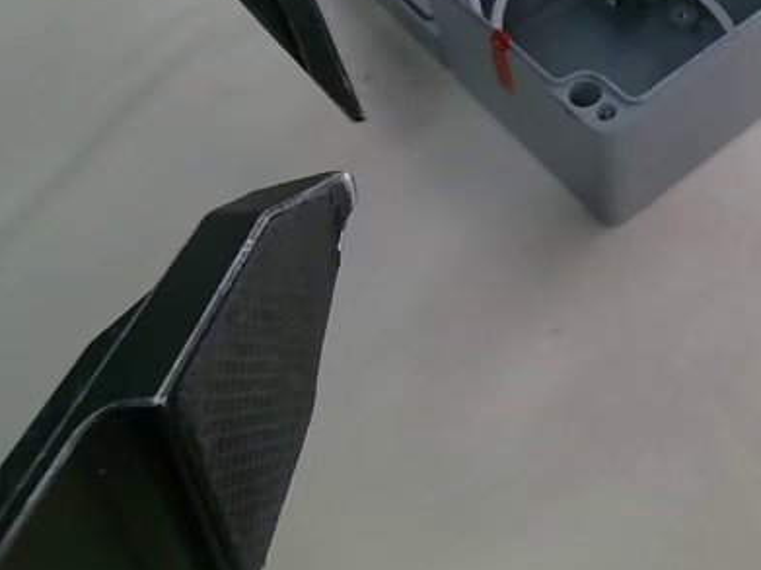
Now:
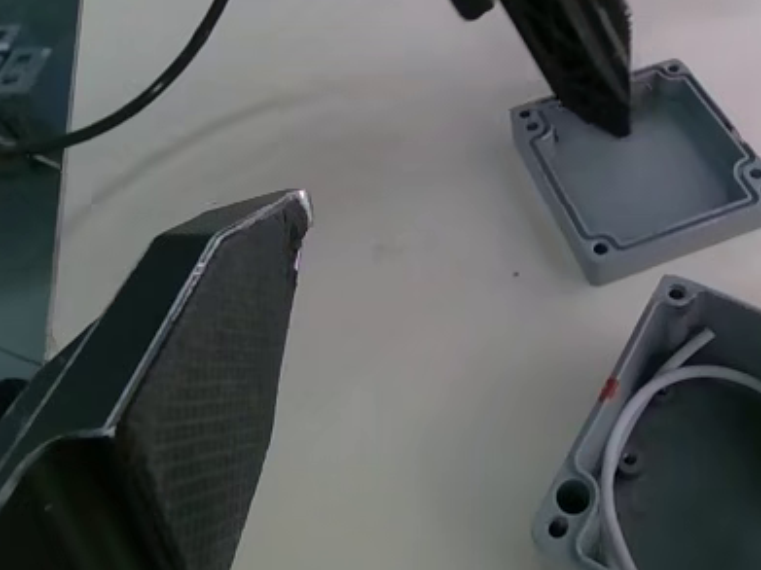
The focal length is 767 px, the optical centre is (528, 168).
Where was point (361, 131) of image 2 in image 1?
[131, 32]
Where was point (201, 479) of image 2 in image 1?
on the gripper
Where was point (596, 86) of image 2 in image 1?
moved
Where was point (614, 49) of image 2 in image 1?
moved
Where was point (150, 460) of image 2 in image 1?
on the gripper
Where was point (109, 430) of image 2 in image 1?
on the gripper
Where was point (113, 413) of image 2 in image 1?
on the gripper
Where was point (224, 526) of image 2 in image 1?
on the gripper
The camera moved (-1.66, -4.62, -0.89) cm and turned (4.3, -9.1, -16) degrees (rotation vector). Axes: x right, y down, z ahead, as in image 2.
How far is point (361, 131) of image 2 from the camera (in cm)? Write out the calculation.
Same point in image 1: (131, 32)
Lens distortion: small
Corrected for the turn = (131, 32) rotated by (-4.3, 9.1, 16) degrees = (318, 17)
Shift in y = 17 − 131 = -114 px
Pixels from centre = 17 − 168 = -151 px
Depth = (focal length × move down − pixels from centre × move ahead) / shift = (767 × (-4.62) − (-151) × (-0.89)) / (-114) = (-3543.54 − 134.39) / (-114) = -3677.93 / (-114) = 32.3 cm
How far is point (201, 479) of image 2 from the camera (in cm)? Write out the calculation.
Same point in image 1: it moves with the camera, so can't triangulate
Depth by eye ≈ 6.8 cm
